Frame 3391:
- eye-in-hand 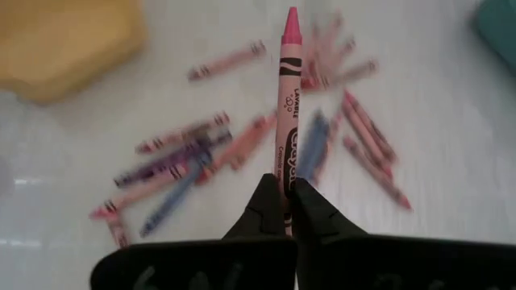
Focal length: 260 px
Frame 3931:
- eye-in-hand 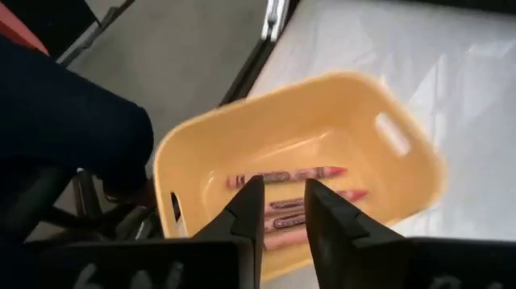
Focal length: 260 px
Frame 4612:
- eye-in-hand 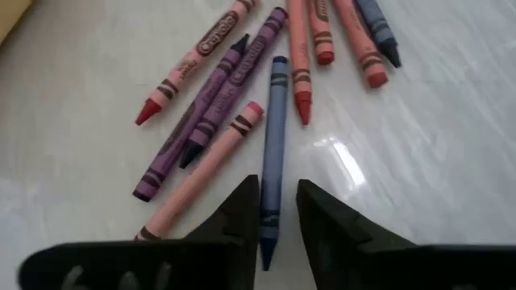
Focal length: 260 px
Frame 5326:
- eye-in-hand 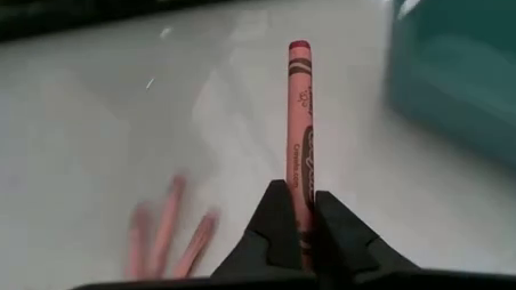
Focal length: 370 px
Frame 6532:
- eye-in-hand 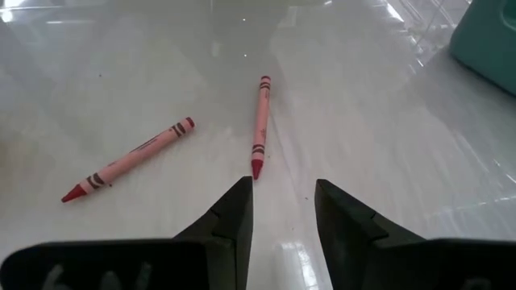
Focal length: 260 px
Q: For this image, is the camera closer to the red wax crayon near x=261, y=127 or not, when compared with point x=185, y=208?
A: No
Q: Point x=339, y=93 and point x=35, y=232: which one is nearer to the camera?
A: Point x=35, y=232 is closer.
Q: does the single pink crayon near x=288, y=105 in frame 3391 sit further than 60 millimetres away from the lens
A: Yes
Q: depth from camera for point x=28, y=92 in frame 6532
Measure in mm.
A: About 202 millimetres.
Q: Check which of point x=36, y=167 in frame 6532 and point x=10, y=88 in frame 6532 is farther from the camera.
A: It would be point x=10, y=88 in frame 6532.
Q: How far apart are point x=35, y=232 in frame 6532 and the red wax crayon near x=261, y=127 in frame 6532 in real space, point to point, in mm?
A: Somewhere around 152 millimetres.
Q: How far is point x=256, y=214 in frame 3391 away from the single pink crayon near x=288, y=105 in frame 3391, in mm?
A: The distance is about 42 millimetres.
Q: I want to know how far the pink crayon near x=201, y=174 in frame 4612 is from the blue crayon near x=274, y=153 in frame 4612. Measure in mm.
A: ~32 millimetres
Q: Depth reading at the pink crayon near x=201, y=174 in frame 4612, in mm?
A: Estimated at 110 millimetres.
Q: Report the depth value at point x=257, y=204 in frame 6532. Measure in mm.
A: Point x=257, y=204 in frame 6532 sits about 170 millimetres away.
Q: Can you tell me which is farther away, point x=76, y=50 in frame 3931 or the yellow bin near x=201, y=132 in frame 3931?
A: Probably point x=76, y=50 in frame 3931.
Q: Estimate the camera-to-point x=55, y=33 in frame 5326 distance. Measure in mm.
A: Approximately 354 millimetres.
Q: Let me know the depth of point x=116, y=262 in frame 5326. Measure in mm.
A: Its depth is about 215 millimetres.
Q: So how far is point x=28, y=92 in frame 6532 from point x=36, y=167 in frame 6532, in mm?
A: Somewhere around 72 millimetres.
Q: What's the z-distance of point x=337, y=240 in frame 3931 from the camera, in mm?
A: Close to 72 millimetres.
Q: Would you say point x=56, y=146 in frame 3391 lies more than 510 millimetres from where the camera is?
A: No
